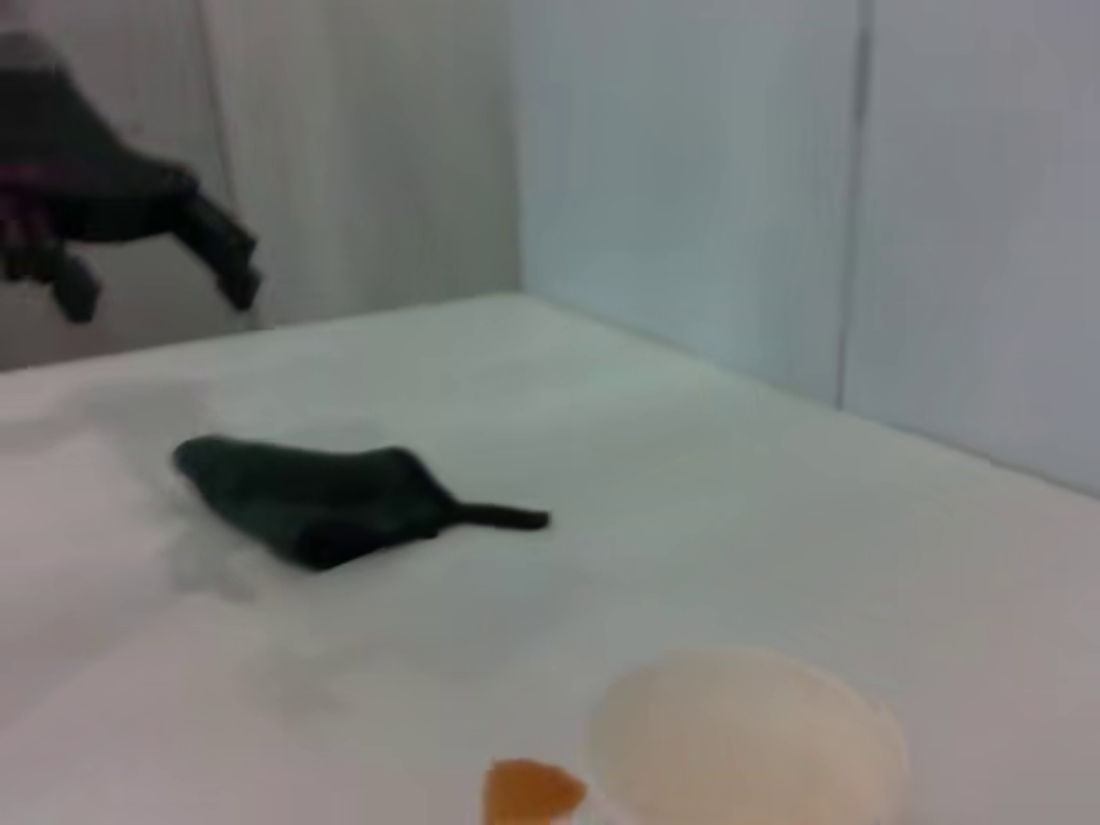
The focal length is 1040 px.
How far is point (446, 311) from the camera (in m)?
0.876
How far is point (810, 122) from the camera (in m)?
0.623
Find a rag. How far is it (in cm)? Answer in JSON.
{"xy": [318, 499], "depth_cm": 49.1}
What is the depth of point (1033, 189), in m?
0.517
